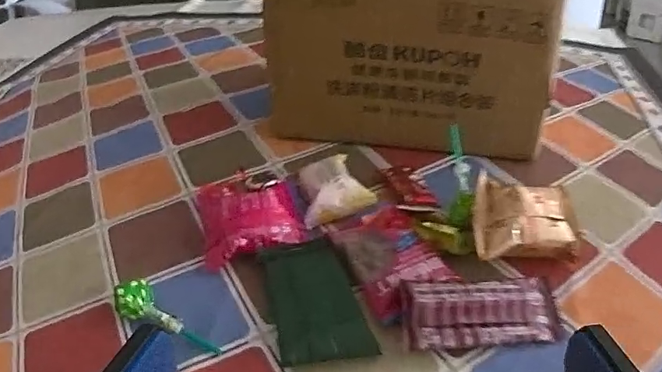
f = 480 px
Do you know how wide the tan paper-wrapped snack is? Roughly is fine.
43 millimeters.
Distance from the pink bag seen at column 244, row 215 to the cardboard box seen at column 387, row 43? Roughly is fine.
165 millimeters.
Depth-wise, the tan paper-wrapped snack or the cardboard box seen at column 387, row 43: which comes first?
The tan paper-wrapped snack.
